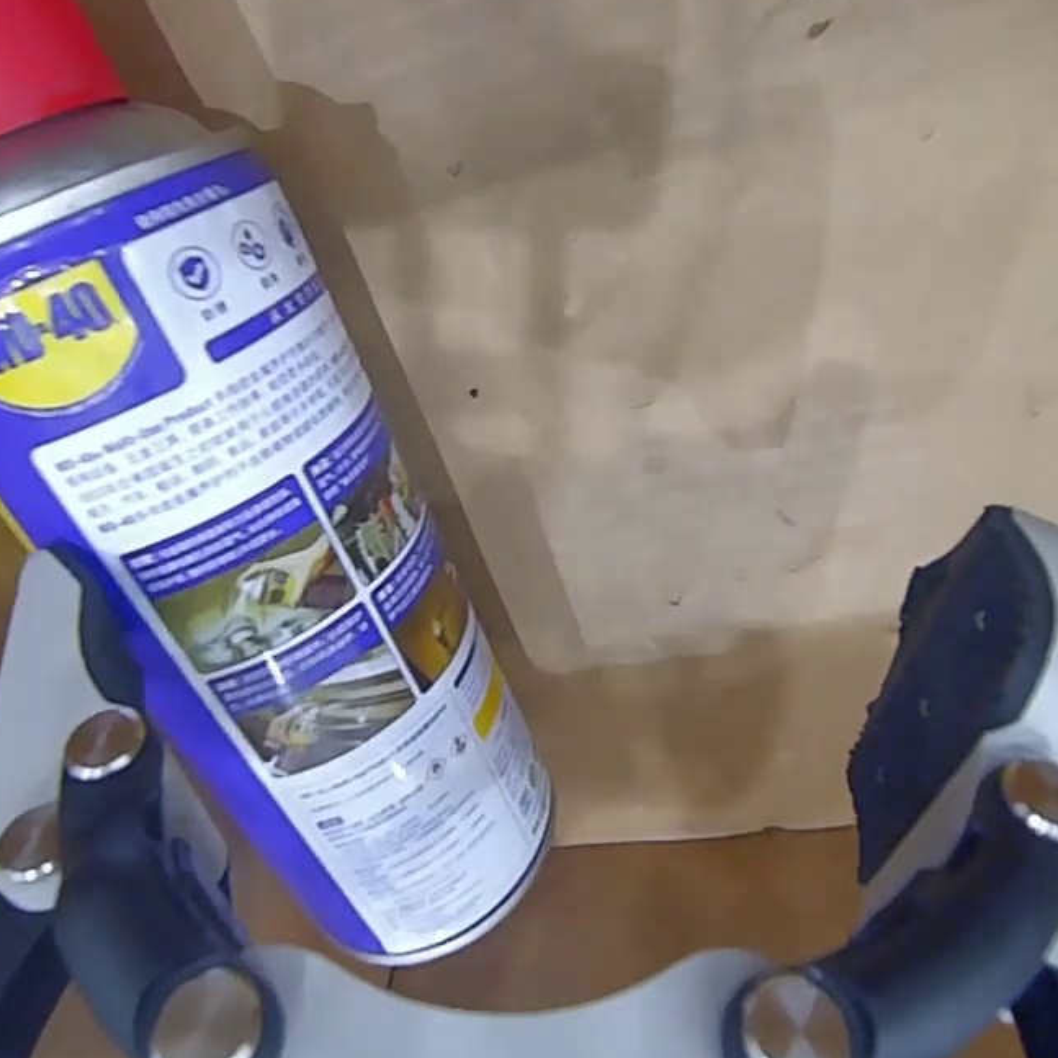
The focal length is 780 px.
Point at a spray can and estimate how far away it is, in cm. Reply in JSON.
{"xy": [95, 290], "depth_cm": 9.8}
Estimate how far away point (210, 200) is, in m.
0.11
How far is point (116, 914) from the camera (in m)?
0.07
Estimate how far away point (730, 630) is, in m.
0.19
